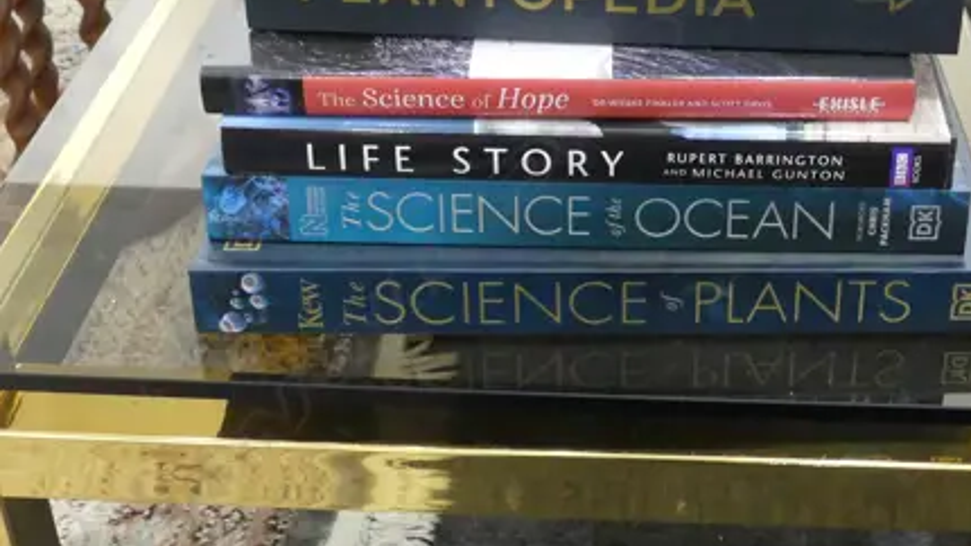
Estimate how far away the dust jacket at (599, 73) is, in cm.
76.6
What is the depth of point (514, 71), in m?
0.757
